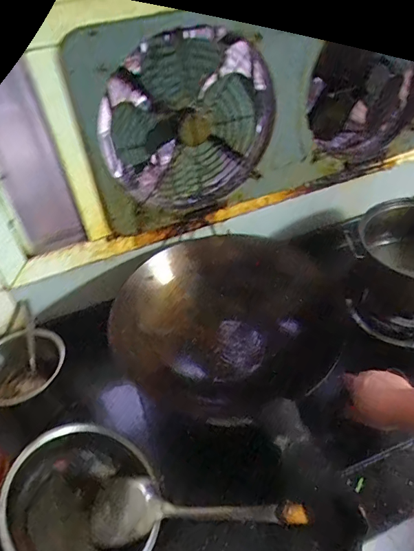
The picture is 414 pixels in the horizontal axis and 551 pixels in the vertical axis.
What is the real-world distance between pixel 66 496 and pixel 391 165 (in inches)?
37.90

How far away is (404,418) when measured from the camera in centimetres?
62.8

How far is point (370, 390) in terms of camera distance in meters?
0.653

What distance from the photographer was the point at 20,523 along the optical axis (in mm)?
584

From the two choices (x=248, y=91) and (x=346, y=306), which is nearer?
(x=248, y=91)

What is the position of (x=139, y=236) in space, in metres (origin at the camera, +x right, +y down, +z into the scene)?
(-0.134, -0.077, 0.854)

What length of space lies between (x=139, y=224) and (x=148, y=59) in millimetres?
294

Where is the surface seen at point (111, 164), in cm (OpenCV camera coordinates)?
(-17.7, -20.4, 79.2)

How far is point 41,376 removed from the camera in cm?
84.2

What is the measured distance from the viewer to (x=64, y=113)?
66.4 centimetres

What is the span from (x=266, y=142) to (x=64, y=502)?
69.4cm

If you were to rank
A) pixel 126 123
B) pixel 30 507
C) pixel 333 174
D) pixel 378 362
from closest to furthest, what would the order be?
pixel 30 507
pixel 126 123
pixel 378 362
pixel 333 174

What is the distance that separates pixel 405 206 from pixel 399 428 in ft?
1.466

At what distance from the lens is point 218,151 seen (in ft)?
2.695

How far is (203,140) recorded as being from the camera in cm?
78.4

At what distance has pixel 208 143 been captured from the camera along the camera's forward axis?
795 millimetres

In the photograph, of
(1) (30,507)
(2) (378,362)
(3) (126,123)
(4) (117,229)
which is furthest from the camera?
(2) (378,362)

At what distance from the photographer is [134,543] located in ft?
2.058

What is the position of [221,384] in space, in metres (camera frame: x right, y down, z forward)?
(0.024, 0.183, 0.722)

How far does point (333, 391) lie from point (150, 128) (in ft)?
1.771

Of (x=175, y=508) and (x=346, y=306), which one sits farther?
(x=346, y=306)

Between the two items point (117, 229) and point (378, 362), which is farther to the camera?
point (378, 362)

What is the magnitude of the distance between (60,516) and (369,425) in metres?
0.475
